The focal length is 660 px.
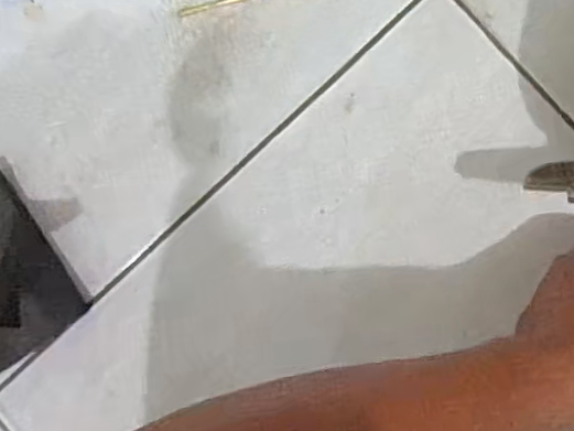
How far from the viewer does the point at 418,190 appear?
1.295 feet

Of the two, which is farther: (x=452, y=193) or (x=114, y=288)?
(x=114, y=288)

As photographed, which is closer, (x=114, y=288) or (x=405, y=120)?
(x=405, y=120)

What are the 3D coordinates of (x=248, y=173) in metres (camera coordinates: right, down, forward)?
(-0.022, -0.026, 0.415)

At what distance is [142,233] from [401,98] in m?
0.183

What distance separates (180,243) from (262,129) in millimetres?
87

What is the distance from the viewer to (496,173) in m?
0.389

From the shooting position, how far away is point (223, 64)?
42.2cm

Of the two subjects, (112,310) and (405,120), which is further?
(112,310)

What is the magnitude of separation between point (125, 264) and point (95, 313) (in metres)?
0.040

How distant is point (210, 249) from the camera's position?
41.2cm

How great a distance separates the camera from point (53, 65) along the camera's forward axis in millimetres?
442

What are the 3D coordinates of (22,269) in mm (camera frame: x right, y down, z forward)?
(-168, 34, 451)

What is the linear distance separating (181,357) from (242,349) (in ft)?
0.144

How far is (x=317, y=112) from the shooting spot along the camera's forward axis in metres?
0.410

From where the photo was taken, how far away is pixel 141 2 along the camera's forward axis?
426 mm

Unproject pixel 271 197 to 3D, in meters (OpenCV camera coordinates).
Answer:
(-0.008, -0.011, 0.409)

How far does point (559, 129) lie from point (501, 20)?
7.4 cm

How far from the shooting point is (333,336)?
0.395 meters

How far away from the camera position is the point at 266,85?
41.7 centimetres

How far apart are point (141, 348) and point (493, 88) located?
27.5 cm
